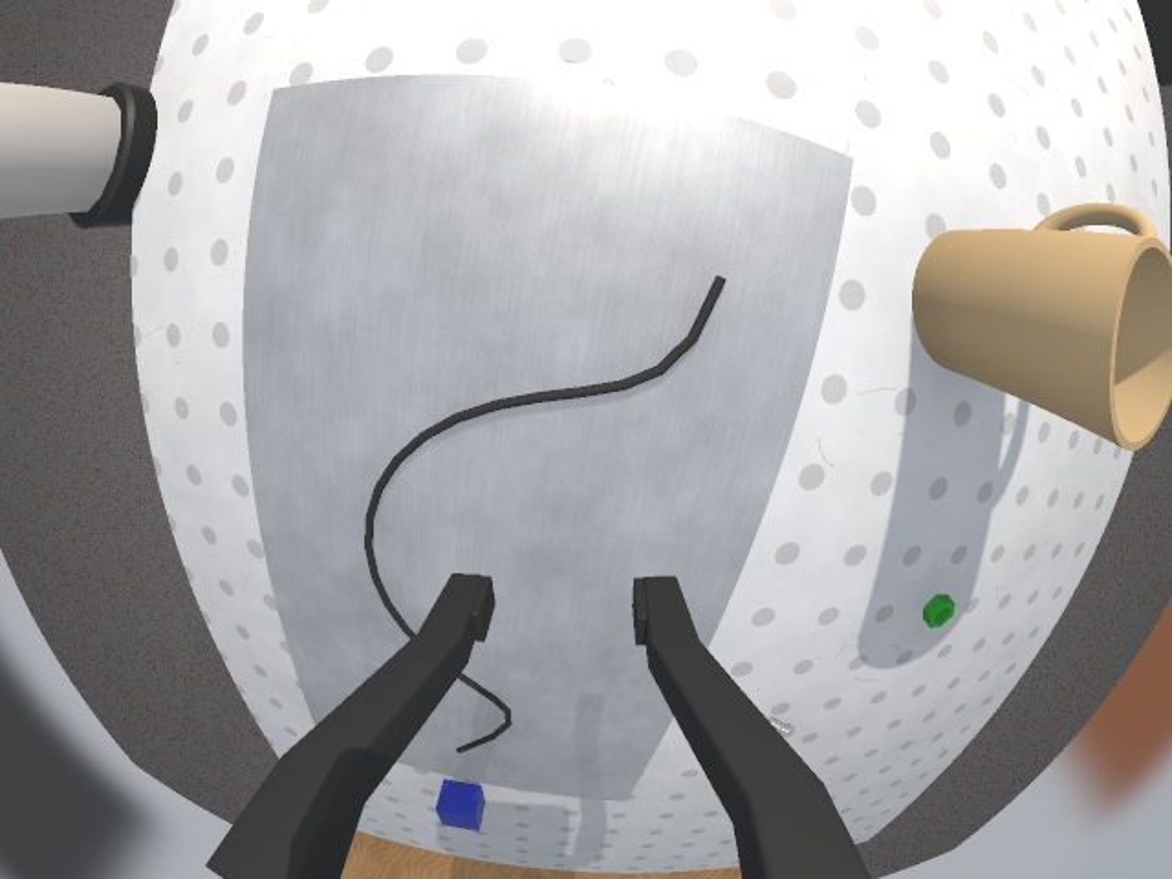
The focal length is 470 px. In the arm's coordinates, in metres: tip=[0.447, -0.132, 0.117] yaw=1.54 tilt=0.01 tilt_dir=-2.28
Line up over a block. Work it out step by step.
Block: at (460, 804)
Going straight down, the gripper lands at: (576, 470)
Error right in the picture ≈ -0.097 m
Error up in the picture ≈ -0.280 m
Picture right, in the arm's axes = (cos(yaw), sin(yaw)) = (cos(1.54), sin(1.54)) = (0.031, 1.000)
Picture up, in the arm's axes = (-sin(yaw), cos(yaw)) = (-1.000, 0.031)
Move = error right × picture right + error up × picture up = -0.097 × (0.031, 1.000) + (-0.280) × (-1.000, 0.031) = (0.277, -0.106) m
New position = tip + move = (0.447, -0.132) + (0.277, -0.106) = (0.724, -0.238) m
Length of the move = √(0.277² + (-0.106)²) = 0.297 m
Lined up before moving (within 0.02 m)? 0.297 ≥ 0.02, so no
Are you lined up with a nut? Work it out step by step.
Nut: at (934, 608)
Going straight down, the gripper lands at: (576, 470)
Error right in the picture ≈ 0.215 m
Error up in the picture ≈ -0.094 m
Picture right, in the arm's axes = (cos(yaw), sin(yaw)) = (cos(1.54), sin(1.54)) = (0.031, 1.000)
Picture up, in the arm's axes = (-sin(yaw), cos(yaw)) = (-1.000, 0.031)
Move = error right × picture right + error up × picture up = 0.215 × (0.031, 1.000) + (-0.094) × (-1.000, 0.031) = (0.101, 0.212) m
New position = tip + move = (0.447, -0.132) + (0.101, 0.212) = (0.548, 0.080) m
Length of the move = √(0.101² + 0.212²) = 0.235 m
Lined up (within 0.02 m)? 0.235 ≥ 0.02, so no
